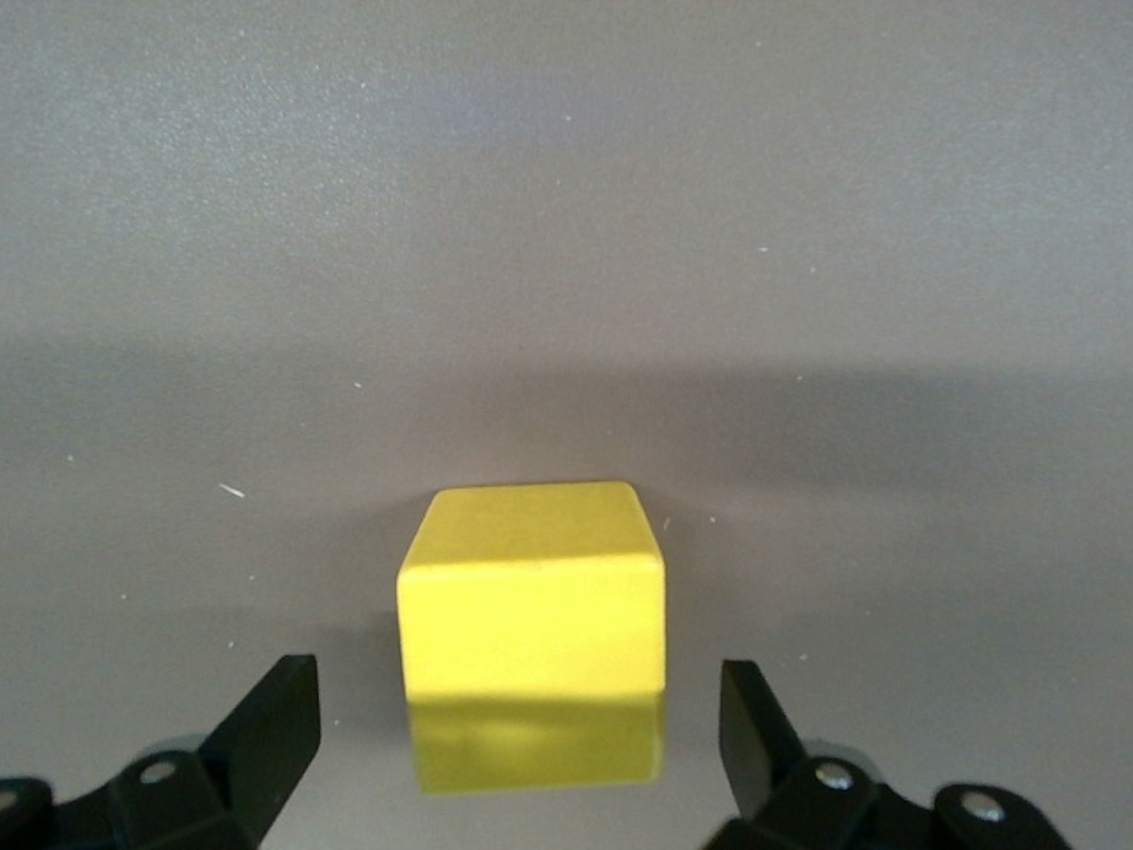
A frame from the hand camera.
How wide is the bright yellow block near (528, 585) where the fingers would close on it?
~5.0 centimeters
